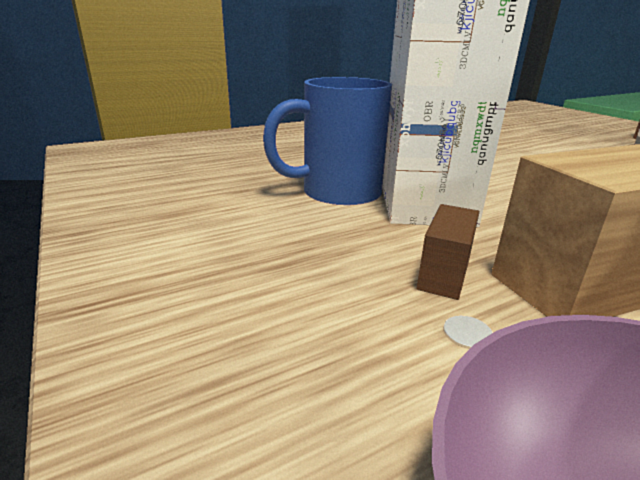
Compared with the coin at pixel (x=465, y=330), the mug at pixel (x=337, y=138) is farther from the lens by 0.116 m.
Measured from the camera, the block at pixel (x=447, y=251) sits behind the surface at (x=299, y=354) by 0.029 m.
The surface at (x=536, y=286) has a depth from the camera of 0.223 m.
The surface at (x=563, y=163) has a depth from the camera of 0.209 m.
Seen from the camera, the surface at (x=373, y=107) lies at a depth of 0.315 m.
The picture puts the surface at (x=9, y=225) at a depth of 2.089 m.
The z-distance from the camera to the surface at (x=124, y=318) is 0.212 m.
